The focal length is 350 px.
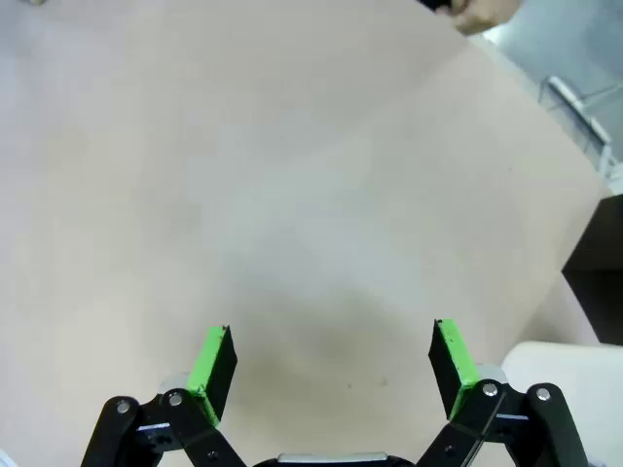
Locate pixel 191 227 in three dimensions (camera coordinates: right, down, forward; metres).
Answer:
(-0.086, -0.010, 0.243)

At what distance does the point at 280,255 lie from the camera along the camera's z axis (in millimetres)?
249

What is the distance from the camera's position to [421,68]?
27.8 cm

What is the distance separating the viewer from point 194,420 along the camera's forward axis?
0.083 m

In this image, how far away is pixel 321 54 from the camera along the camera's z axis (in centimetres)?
26.7

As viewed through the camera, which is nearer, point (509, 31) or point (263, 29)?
point (263, 29)

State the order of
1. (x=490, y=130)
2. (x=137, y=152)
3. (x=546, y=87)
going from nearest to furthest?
(x=137, y=152) → (x=490, y=130) → (x=546, y=87)

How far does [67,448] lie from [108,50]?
349 millimetres

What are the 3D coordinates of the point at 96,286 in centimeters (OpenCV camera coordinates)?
(-16.0, 3.3, 23.0)

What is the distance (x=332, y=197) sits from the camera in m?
0.257

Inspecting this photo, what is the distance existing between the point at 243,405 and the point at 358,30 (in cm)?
32.1

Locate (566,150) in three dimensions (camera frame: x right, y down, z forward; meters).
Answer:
(0.265, -0.095, 0.293)

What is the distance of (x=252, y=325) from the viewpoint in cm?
24.2

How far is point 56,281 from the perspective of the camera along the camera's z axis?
0.225m

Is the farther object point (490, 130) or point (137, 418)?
point (490, 130)

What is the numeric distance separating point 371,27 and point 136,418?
0.326m

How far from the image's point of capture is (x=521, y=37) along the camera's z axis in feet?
4.335

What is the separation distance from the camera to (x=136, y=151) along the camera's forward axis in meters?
0.242

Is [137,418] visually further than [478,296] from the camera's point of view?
No

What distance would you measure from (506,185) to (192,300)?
0.275 meters

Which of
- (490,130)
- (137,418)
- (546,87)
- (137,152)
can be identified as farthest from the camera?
(546,87)

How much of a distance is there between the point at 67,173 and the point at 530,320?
16.21 inches

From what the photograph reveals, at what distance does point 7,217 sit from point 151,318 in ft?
0.542
